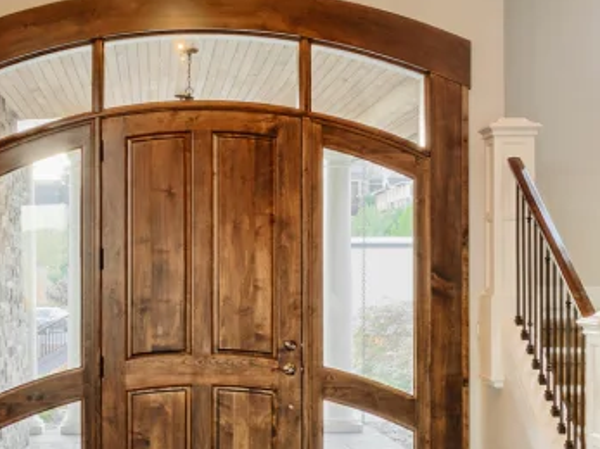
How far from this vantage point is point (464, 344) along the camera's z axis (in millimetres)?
6693

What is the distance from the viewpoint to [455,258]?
22.1 ft

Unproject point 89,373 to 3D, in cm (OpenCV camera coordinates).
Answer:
(-117, 83, 653)

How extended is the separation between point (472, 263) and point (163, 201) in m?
1.77

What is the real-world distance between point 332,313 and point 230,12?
177 cm

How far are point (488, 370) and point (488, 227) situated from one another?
81cm

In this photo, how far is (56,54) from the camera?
22.0 ft

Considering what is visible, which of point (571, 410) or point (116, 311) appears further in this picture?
point (116, 311)

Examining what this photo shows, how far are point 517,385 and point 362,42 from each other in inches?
83.3

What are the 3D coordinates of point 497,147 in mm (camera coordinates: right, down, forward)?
(1068, -412, 6561)

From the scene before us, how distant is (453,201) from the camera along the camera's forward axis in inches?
266

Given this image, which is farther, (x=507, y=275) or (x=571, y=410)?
(x=507, y=275)

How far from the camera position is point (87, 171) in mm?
6623

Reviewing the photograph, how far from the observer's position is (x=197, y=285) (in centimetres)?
663

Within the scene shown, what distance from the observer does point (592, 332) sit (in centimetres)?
479

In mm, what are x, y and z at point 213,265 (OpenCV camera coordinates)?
(-483, 228, 6649)

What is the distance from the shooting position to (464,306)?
22.0 feet

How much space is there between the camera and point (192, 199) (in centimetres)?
666

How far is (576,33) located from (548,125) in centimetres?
62

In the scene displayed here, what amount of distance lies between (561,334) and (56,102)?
3.01 meters
